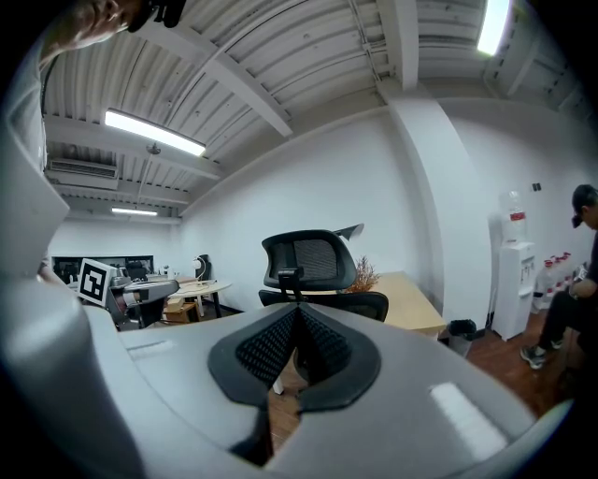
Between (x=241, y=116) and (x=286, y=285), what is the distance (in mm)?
2199

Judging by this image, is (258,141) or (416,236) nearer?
(416,236)

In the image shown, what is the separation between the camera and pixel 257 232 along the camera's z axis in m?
2.041

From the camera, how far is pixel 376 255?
1.337 meters

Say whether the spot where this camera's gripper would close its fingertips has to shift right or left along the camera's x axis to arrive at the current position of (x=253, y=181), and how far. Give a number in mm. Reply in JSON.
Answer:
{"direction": "left", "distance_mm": 720}

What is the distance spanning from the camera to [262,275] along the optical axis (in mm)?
2012

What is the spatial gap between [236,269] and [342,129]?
2.607 m

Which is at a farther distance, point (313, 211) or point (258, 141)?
point (258, 141)

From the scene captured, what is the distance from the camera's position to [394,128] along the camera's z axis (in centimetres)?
116.9

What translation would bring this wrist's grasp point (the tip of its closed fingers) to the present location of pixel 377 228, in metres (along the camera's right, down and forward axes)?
(0.798, -0.126, 1.220)

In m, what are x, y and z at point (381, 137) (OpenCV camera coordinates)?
(0.904, -1.085, 1.250)

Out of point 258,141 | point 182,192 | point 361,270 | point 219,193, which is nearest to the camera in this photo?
point 361,270

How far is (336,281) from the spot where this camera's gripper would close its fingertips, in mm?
302

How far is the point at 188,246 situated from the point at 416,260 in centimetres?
468.0

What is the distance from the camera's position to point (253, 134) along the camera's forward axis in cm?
185.1

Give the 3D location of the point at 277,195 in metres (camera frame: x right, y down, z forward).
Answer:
(-0.300, -0.556, 1.865)

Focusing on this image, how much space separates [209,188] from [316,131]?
2.352m

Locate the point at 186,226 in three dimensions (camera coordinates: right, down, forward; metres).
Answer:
(-3.159, -0.251, 3.303)

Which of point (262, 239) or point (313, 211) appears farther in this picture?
point (262, 239)

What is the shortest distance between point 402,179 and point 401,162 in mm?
189

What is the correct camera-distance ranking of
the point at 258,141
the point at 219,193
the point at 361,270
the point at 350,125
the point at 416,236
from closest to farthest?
the point at 361,270 < the point at 416,236 < the point at 350,125 < the point at 258,141 < the point at 219,193

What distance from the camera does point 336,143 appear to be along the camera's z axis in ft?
4.864

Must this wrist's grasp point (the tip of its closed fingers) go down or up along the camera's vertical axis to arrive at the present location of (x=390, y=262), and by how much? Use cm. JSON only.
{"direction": "down", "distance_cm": 21.4}

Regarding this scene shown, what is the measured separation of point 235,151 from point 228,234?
4.885 feet

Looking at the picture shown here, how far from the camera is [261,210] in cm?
200.4

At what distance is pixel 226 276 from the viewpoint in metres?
2.421

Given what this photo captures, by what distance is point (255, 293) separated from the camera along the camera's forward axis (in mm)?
2085
